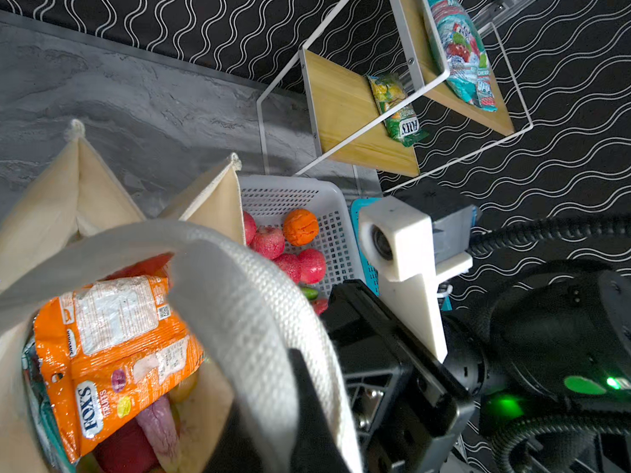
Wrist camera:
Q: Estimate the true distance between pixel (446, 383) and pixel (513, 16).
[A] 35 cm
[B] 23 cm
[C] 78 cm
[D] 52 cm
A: [C]
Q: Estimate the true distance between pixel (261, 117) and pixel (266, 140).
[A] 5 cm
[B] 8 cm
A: [A]
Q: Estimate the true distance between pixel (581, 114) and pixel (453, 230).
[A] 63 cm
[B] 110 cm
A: [A]
